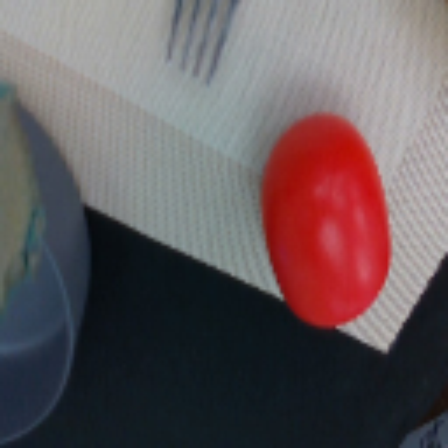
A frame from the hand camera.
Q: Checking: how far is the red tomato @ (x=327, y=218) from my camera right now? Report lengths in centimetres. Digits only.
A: 16.5
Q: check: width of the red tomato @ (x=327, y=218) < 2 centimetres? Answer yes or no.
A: no
